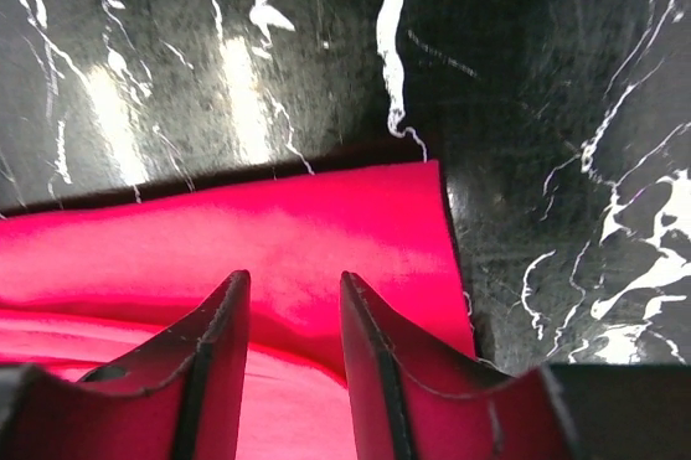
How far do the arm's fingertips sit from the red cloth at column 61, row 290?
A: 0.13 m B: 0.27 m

A

